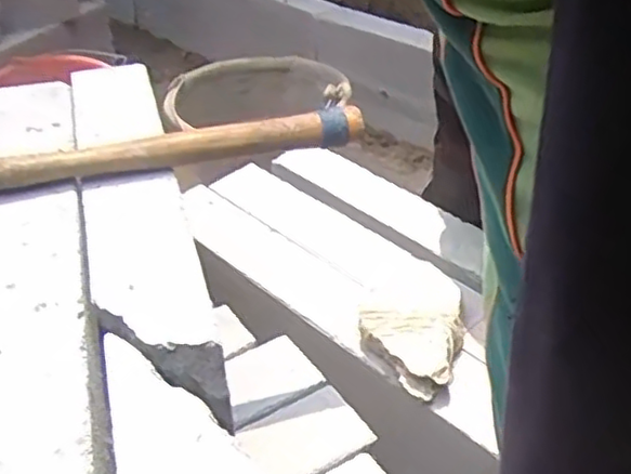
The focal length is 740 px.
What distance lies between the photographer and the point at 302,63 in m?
1.31

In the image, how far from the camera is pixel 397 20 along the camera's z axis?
142.3 centimetres

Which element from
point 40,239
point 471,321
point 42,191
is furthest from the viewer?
point 471,321

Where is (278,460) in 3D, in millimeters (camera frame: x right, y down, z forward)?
(-31, 186, 604)

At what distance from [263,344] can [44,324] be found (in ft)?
0.93

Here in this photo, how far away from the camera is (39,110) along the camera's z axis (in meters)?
0.69

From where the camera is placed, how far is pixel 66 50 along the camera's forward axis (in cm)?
155.5

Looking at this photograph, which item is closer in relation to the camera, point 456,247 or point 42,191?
point 42,191

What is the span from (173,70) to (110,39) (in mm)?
194

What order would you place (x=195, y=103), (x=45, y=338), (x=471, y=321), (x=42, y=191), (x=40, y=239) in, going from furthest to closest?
(x=195, y=103) → (x=471, y=321) → (x=42, y=191) → (x=40, y=239) → (x=45, y=338)

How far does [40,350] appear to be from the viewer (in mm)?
438

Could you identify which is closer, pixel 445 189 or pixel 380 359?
pixel 380 359

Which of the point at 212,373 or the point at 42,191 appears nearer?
the point at 212,373

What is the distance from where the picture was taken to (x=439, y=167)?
2.880ft

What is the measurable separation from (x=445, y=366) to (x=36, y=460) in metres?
0.38

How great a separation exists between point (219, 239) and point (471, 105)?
0.71 meters

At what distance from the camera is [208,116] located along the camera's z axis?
1.22 metres

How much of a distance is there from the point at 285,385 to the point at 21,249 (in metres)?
0.27

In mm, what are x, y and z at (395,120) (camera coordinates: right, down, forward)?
(153, -221, 1421)

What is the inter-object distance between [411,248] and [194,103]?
519 mm

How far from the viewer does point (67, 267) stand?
1.641 feet

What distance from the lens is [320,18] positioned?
1532 mm

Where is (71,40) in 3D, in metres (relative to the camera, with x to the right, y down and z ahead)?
(-0.505, -0.406, 1.571)
